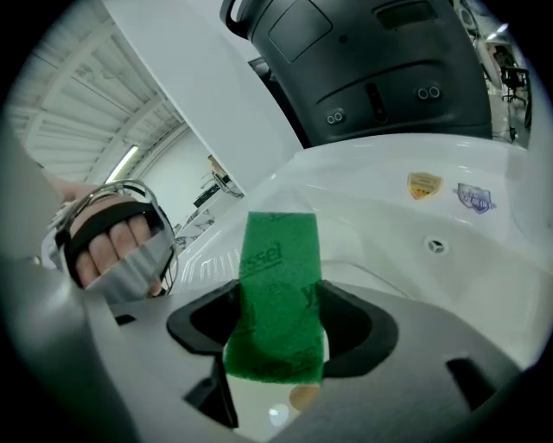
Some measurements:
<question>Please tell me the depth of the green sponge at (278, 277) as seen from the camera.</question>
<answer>0.094 m</answer>
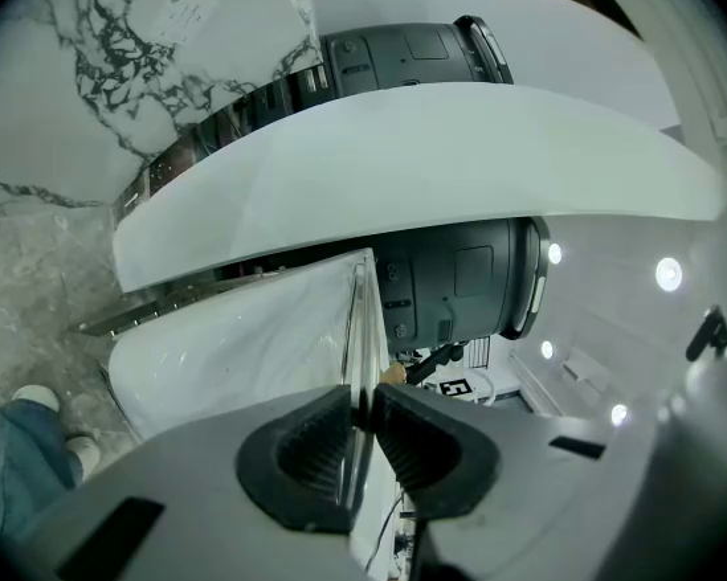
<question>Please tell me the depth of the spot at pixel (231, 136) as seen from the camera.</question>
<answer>0.478 m</answer>
